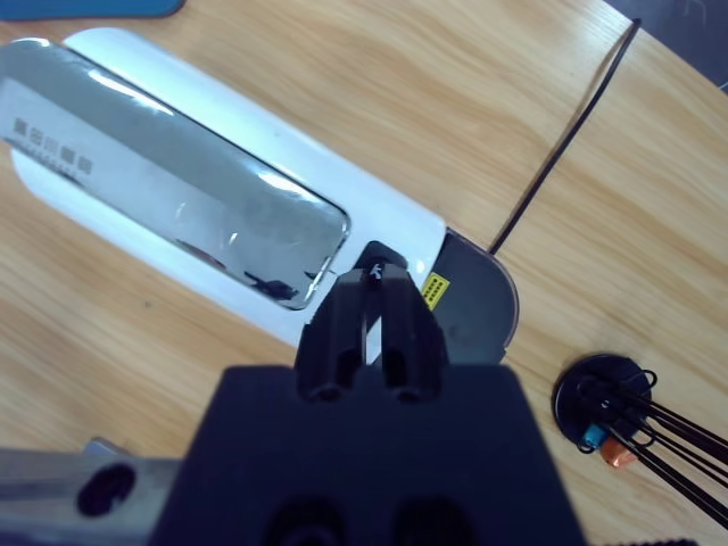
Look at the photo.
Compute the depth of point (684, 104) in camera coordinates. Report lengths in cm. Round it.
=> About 35 cm from the camera.
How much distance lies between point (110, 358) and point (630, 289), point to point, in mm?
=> approx 578 mm
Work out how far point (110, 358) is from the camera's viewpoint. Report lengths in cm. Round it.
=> That's 37 cm.
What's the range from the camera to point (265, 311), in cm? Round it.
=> 15 cm from the camera.
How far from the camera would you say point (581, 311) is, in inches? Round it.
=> It's 15 in away.
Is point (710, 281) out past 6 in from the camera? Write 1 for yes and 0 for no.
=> 1
